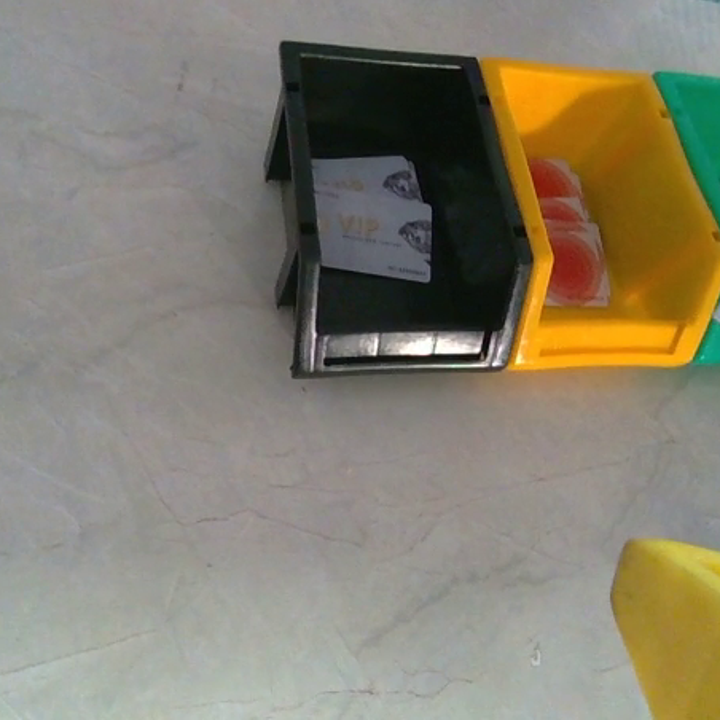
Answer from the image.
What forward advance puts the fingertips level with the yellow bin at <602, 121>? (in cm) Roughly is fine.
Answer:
About 37cm along the axis.
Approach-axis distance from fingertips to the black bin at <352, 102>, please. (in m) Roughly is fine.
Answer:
Close to 0.33m.
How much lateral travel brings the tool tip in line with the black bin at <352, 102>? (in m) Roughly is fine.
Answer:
About 0.03m to the right, I think.
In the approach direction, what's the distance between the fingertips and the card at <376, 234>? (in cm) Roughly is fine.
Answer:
It's 31cm.
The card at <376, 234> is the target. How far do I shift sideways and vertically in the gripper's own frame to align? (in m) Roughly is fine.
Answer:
You'd move 0.05m to the right and 0.04m down.
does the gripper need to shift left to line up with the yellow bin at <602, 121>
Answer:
no
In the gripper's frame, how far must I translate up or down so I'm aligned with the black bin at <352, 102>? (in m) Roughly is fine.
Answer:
Shift 0.04m up.
